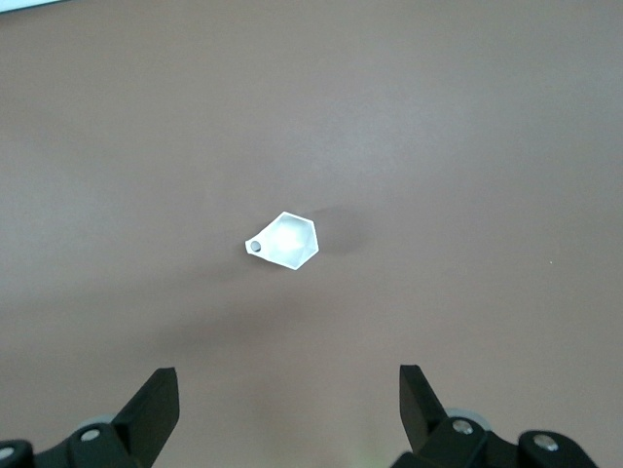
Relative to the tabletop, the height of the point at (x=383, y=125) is 0.0 centimetres.
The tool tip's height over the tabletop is 49.2 centimetres.
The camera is 64.7 centimetres above the tabletop.
